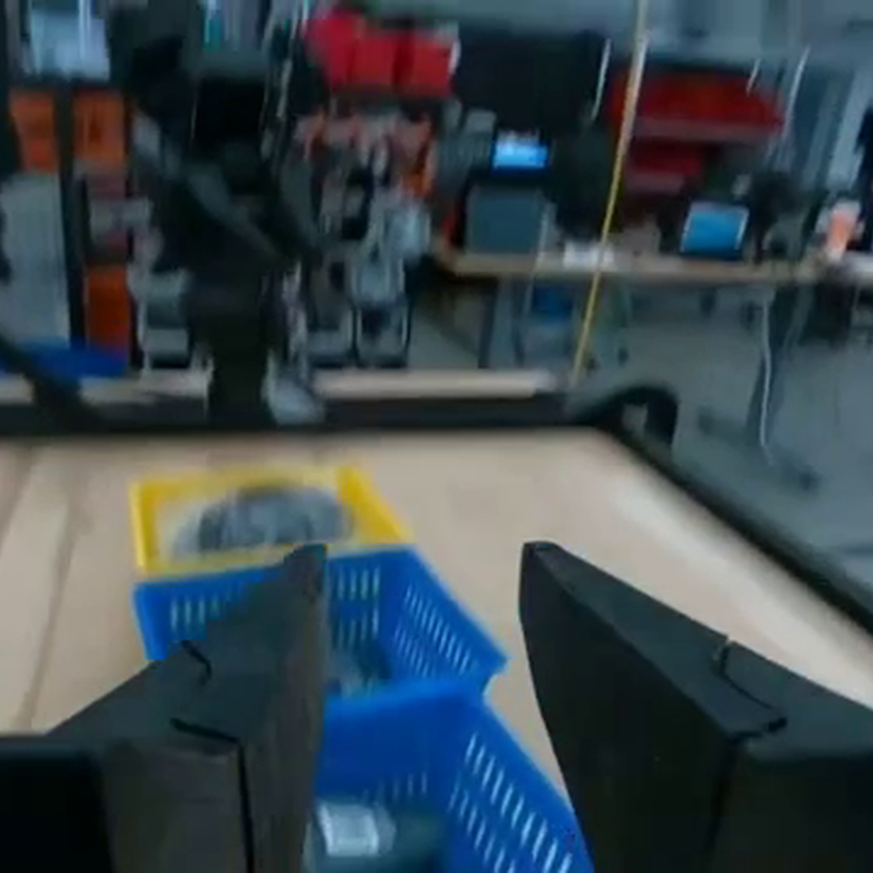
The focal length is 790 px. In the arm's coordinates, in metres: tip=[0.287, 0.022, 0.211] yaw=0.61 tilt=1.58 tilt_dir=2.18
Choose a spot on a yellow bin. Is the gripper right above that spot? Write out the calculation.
Yellow bin: at (161, 495)
Spot straight below the gripper: below the image
Offset right in the image ≈ -0.125 m
Offset up in the image ≈ 0.361 m
Image right, in the arm's axes = (cos(yaw), sin(yaw)) = (cos(0.61), sin(0.61)) = (0.820, 0.573)
Image up, in the arm's axes = (-sin(yaw), cos(yaw)) = (-0.573, 0.820)
Move = offset right × image right + offset up × image up = -0.125 × (0.820, 0.573) + 0.361 × (-0.573, 0.820) = (-0.309, 0.224) m
New position = tip + move = (0.287, 0.022) + (-0.309, 0.224) = (-0.022, 0.246) m
Length of the move = √((-0.309)² + 0.224²) = 0.382 m
Lined up (within 0.02 m)? 0.382 ≥ 0.02, so no
